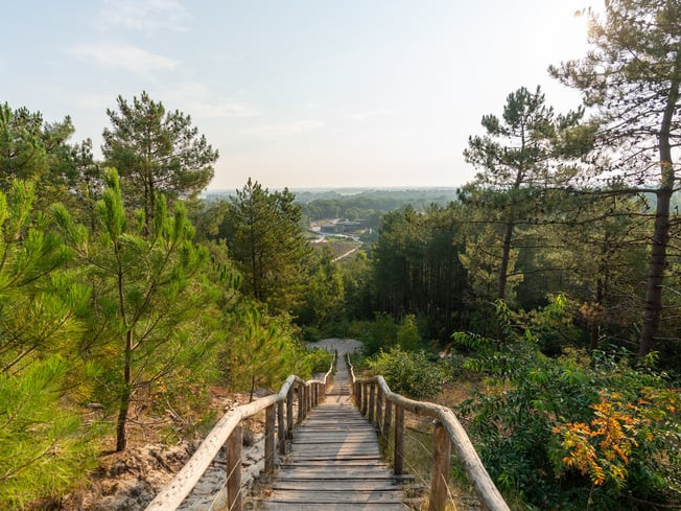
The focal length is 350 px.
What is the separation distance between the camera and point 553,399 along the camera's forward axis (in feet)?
11.9

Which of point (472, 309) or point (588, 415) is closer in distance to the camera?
point (588, 415)

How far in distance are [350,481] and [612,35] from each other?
8218mm

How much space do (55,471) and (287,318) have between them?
39.7ft

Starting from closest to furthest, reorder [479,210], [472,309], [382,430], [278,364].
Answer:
[382,430]
[278,364]
[479,210]
[472,309]

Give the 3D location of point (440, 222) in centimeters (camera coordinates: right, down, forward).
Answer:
(373, -125, 1304)

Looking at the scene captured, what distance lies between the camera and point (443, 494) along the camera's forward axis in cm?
239

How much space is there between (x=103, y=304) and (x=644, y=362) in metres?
5.61

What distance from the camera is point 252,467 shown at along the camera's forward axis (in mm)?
4078

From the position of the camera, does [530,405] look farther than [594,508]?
Yes

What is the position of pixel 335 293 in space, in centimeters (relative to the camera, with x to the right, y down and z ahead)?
(-50, 403, 3731)

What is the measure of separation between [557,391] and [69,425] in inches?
168

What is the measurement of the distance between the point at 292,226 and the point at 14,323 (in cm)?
1406

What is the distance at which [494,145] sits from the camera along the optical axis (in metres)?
11.5

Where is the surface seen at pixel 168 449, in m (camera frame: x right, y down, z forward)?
(-2.15, 2.44, 4.35)

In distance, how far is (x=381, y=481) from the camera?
3.36m

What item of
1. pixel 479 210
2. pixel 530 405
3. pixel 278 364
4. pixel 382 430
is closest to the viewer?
pixel 530 405

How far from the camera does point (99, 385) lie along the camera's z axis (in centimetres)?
319

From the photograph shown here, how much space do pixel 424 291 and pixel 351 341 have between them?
333 inches

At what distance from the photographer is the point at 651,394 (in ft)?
11.7

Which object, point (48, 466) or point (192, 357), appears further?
point (192, 357)

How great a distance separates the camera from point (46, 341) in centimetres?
221

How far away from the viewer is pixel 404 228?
31043mm
